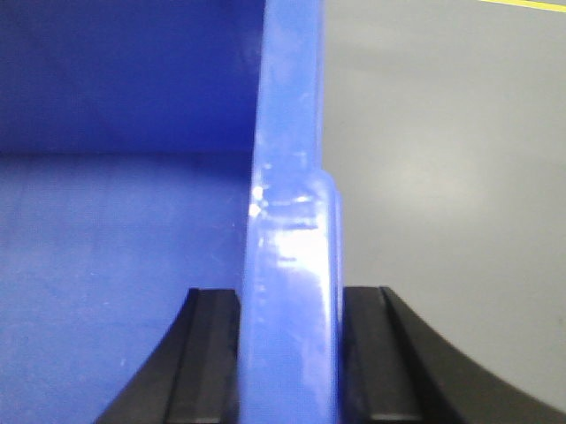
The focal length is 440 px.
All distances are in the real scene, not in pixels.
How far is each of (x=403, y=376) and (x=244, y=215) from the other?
232 mm

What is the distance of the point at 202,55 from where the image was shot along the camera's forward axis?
21.9 centimetres

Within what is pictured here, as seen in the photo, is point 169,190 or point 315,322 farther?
point 169,190

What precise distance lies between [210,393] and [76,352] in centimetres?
23.2

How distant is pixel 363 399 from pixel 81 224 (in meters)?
0.257

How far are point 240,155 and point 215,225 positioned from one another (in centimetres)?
5.7

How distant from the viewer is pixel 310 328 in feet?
0.317

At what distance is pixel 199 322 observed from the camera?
10.0 centimetres

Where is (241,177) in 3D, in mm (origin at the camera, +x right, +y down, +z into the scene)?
(-29, -13, 310)

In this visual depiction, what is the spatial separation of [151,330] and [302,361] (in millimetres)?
215

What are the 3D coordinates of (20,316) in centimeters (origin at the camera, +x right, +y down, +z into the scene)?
(-16.9, 7.9, 28.5)

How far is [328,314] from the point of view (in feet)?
0.323

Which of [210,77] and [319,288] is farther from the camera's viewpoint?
[210,77]

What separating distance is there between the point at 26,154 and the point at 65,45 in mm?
97

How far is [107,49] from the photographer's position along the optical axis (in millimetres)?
227

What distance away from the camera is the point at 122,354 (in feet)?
0.902

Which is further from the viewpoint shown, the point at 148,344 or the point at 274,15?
the point at 148,344

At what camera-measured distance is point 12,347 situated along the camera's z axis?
274mm

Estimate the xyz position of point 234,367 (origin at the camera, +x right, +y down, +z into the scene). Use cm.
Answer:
(-1.0, 3.6, 9.2)

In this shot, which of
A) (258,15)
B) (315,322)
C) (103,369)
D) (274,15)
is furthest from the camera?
(103,369)

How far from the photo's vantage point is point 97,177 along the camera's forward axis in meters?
0.316

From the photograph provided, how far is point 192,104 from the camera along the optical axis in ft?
0.746

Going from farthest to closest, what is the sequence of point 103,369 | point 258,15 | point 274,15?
point 103,369 → point 258,15 → point 274,15
